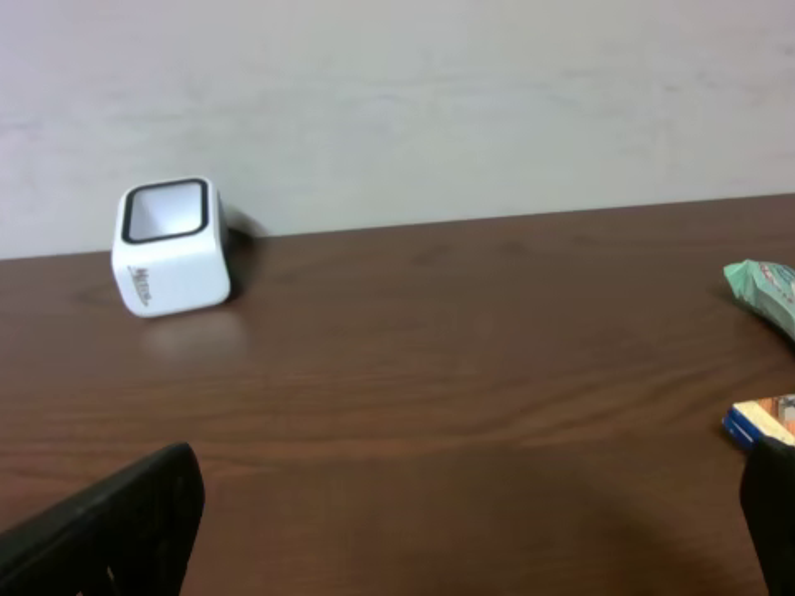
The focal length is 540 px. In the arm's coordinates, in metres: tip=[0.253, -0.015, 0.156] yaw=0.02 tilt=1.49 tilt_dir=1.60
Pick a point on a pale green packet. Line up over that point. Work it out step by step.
Pale green packet: pixel (792, 298)
Where the gripper would land: below the picture
Error right in the picture ≈ 0.230 m
Error up in the picture ≈ 0.278 m
Picture right, in the arm's axes = (cos(yaw), sin(yaw)) = (cos(0.02), sin(0.02)) = (1.000, 0.020)
Picture up, in the arm's axes = (-sin(yaw), cos(yaw)) = (-0.020, 1.000)
Move = error right × picture right + error up × picture up = 0.230 × (1.000, 0.020) + 0.278 × (-0.020, 1.000) = (0.224, 0.283) m
New position = tip + move = (0.253, -0.015) + (0.224, 0.283) = (0.477, 0.268) m
Length of the move = √(0.224² + 0.283²) = 0.361 m
Lined up before the move (within 0.02 m)? 0.361 ≥ 0.02, so no
